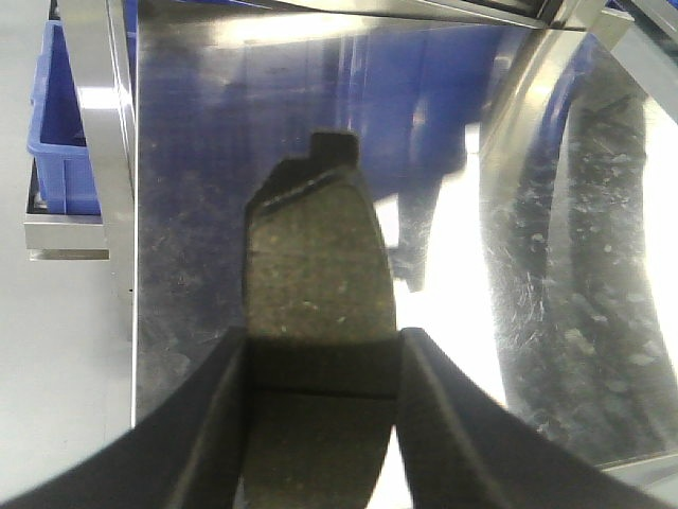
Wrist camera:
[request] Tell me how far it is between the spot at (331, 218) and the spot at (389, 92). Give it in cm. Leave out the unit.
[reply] 47.7
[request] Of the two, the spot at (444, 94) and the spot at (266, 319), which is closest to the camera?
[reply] spot at (266, 319)
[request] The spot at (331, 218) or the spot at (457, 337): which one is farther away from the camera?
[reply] spot at (457, 337)
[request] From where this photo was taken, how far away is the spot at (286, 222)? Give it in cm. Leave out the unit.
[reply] 10.8
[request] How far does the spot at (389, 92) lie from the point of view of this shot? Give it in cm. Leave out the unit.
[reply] 55.6
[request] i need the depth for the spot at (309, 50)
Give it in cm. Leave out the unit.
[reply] 57.8
